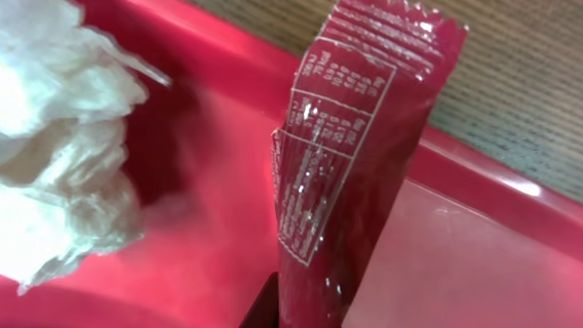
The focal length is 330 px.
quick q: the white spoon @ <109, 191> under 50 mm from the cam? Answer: I don't see any white spoon in this image.
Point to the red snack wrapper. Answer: <355, 171>
